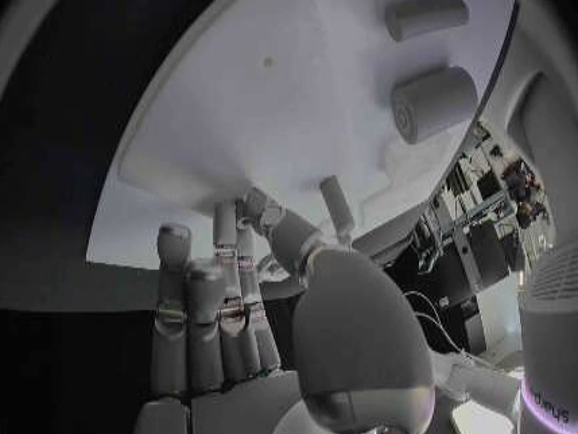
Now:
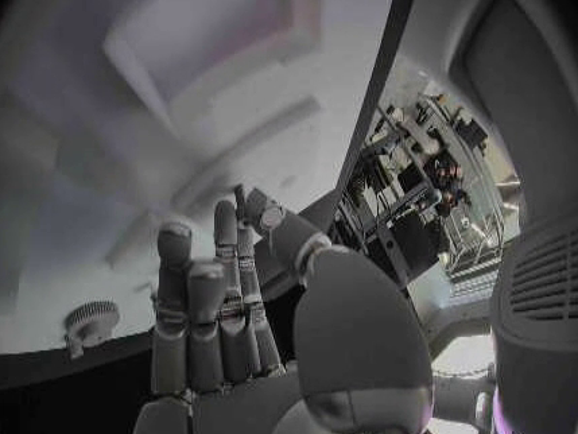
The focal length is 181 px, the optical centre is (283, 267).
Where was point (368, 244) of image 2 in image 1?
[444, 246]
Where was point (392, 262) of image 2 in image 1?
[465, 268]
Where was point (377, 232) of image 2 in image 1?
[454, 236]
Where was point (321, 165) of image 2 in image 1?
[423, 187]
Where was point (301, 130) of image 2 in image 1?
[420, 175]
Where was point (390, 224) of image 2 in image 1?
[466, 229]
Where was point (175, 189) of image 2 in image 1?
[366, 197]
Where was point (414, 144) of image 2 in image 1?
[493, 148]
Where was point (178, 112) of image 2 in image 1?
[387, 171]
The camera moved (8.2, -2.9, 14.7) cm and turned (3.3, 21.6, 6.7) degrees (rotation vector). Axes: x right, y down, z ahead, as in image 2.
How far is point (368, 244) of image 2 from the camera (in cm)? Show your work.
Match in image 1: (444, 246)
Lens distortion: too large to triangulate
Depth ≈ 109.0 cm
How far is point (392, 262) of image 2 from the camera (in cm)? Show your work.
Match in image 1: (465, 268)
Lens distortion: too large to triangulate
Depth ≈ 98.2 cm
